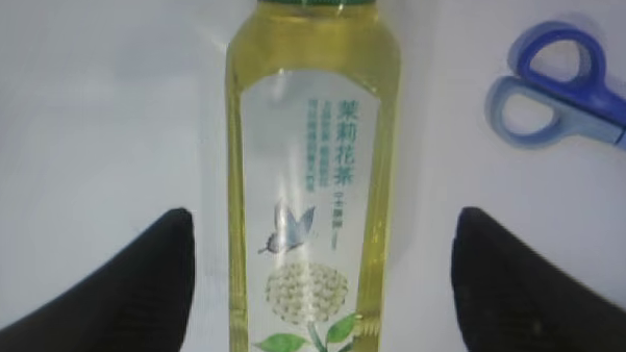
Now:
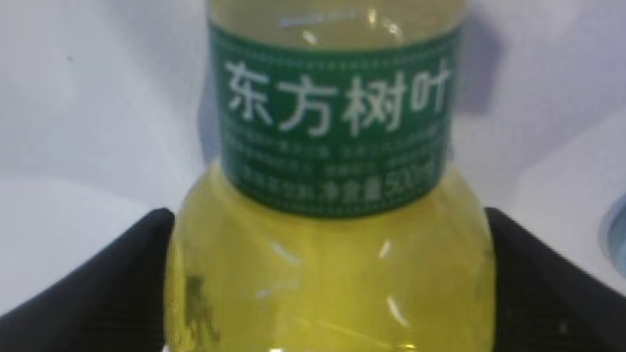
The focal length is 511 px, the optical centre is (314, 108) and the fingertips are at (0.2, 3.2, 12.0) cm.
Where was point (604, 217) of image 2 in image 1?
[489, 90]
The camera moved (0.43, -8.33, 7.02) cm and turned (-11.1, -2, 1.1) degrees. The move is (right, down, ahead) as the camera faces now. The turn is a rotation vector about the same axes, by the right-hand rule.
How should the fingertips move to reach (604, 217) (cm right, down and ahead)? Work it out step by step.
Match in image 1: (489, 90)
Lens distortion: small
Corrected for the turn = (489, 90) rotated by (11.1, 2, -1.1) degrees = (513, -16)
Parallax in y = -16 - 217 = -233 px
Pixels from centre = -16 - 108 = -124 px
Depth = (focal length * move down - pixels from centre * move ahead) / parallax = (511 * (-8.33) - (-124) * 7.02) / (-233) = (-4256.63 - (-870.48)) / (-233) = -3386.15 / (-233) = 14.5 cm
Right of the camera ≈ 8.1 cm
Down from the camera ≈ 3.0 cm
From the fingertips = (right, down, depth) - fingertips = (8.1, 3.0, 14.5) - (0.2, 3.2, 12.0) = (7.9, -0.2, 2.5) cm
Between the fingers? no
